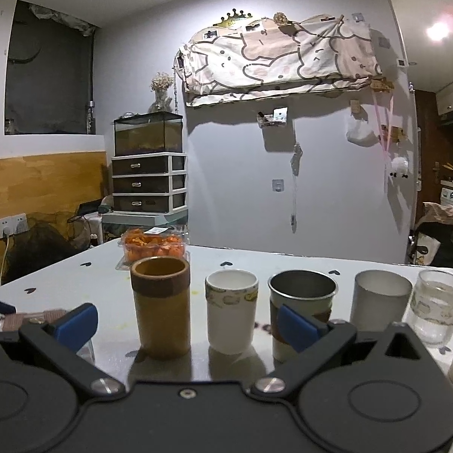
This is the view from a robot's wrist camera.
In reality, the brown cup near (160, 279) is 6.5 cm wide.
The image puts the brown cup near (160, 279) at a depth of 30.6 cm.
